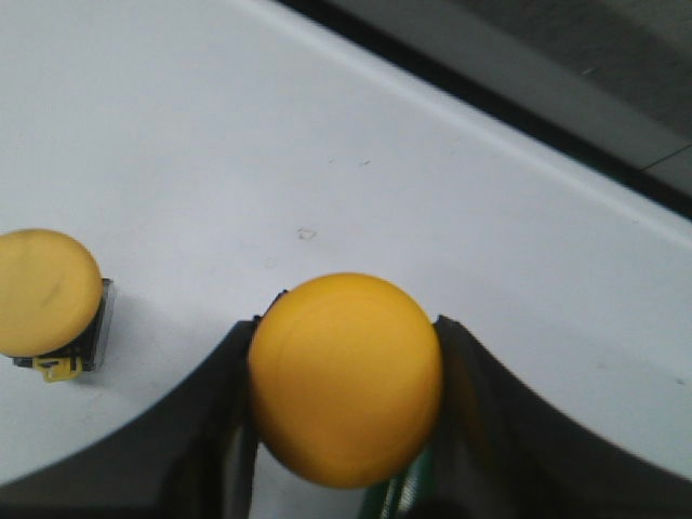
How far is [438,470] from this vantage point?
4.27 inches

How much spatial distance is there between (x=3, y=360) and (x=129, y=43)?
157 mm

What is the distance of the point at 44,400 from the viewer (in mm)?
212

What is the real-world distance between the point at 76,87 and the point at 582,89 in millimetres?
254

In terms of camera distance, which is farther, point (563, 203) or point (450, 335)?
point (563, 203)

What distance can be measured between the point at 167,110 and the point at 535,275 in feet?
0.704

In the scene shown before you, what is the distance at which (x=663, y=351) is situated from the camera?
1.015 feet

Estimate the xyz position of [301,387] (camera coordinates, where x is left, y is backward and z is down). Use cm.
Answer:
(0.9, -10.2, 2.9)

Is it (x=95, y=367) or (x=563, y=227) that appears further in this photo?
(x=563, y=227)

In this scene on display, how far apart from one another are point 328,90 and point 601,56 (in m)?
0.137

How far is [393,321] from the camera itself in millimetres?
108

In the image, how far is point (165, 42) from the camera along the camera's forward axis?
271 millimetres

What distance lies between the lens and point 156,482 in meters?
0.061

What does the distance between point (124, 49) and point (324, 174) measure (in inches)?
4.56

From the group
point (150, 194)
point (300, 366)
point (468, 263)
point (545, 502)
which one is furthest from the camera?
point (468, 263)

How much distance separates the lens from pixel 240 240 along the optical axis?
254 millimetres

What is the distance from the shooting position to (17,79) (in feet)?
0.803

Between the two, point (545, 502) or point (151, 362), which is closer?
point (545, 502)

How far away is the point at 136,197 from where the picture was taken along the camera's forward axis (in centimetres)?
24.5

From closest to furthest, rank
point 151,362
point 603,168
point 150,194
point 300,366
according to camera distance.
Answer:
point 300,366 → point 151,362 → point 150,194 → point 603,168

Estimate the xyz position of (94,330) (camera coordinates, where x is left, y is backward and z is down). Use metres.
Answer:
(0.092, -0.195, 0.035)

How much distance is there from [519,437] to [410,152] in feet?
0.769

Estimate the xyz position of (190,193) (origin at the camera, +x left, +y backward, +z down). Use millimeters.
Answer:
(75, -254, -20)
